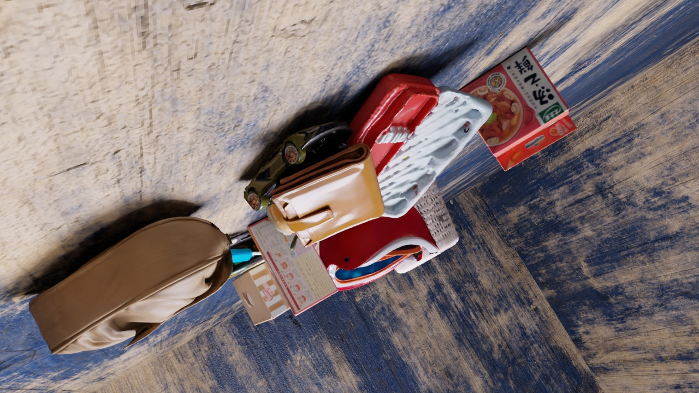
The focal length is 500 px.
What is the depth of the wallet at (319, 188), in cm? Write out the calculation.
Endpoints: (268, 218), (376, 174)
True span ≈ 12.4 cm
Apparent span = √((376 − 268)² + (218 − 174)²) = 117 px
Depth = focal length × true span ÷ apparent span = 500 × 12.4 ÷ 117 = 53.0 cm
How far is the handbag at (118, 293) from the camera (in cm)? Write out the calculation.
Endpoints: (47, 344), (223, 232)
True span ≈ 22.1 cm
Apparent span = √((223 − 47)² + (344 − 232)²) = 209 px
Depth = focal length × true span ÷ apparent span = 500 × 22.1 ÷ 209 = 52.9 cm
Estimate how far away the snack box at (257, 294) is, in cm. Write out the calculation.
Endpoints: (248, 270), (273, 318)
True span ≈ 9.9 cm
Apparent span = √((273 − 248)² + (318 − 270)²) = 54 px
Depth = focal length × true span ÷ apparent span = 500 × 9.9 ÷ 54 = 91.7 cm
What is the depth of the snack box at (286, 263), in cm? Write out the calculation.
Endpoints: (266, 217), (314, 305)
True span ≈ 15.7 cm
Apparent span = √((314 − 266)² + (305 − 217)²) = 100 px
Depth = focal length × true span ÷ apparent span = 500 × 15.7 ÷ 100 = 78.5 cm
